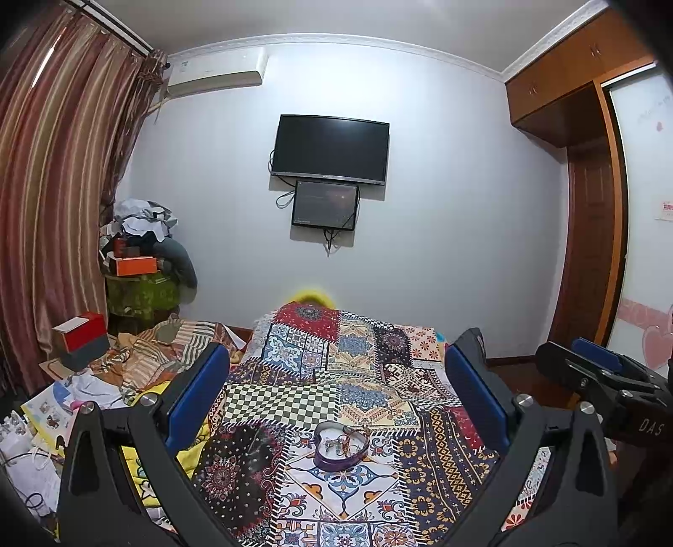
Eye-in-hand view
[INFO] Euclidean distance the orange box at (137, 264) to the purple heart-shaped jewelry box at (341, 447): 150.8 cm
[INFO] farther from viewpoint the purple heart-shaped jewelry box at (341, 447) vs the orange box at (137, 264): The orange box
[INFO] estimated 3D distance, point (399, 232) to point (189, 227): 148.5 cm
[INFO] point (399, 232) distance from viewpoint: 166.3 cm
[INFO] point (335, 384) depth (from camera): 57.5 cm
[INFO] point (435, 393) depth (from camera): 70.9 cm
